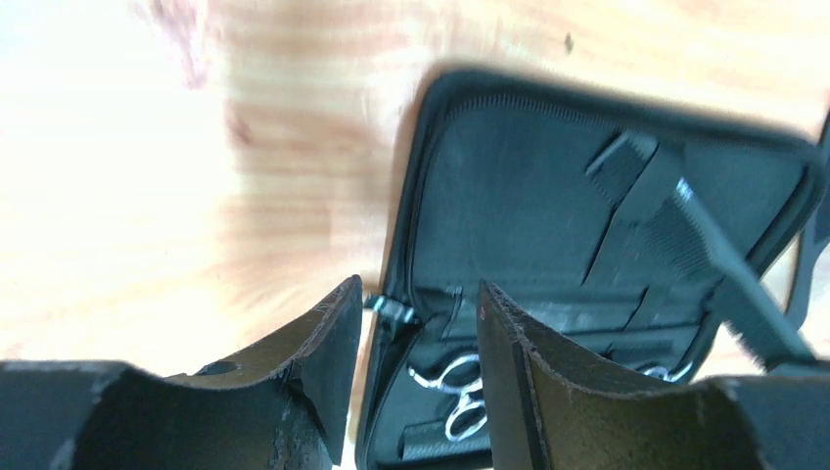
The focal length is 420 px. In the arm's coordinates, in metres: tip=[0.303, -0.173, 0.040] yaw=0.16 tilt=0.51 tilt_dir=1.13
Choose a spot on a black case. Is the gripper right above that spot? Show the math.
Black case: pixel (511, 203)
Where the gripper would land: (397, 250)
Offset right in the picture ≈ 0.051 m
Offset up in the picture ≈ 0.015 m
Picture right, in the arm's axes = (cos(yaw), sin(yaw)) = (cos(0.16), sin(0.16)) = (0.987, 0.159)
Picture up, in the arm's axes = (-sin(yaw), cos(yaw)) = (-0.159, 0.987)
Move = offset right · picture right + offset up · picture up = 0.051 · (0.987, 0.159) + 0.015 · (-0.159, 0.987) = (0.048, 0.023) m
New position = tip + move = (0.303, -0.173) + (0.048, 0.023) = (0.351, -0.150) m
Distance to move = √(0.048² + 0.023²) = 0.053 m
Lined up (within 0.02 m)? 0.053 ≥ 0.02, so no
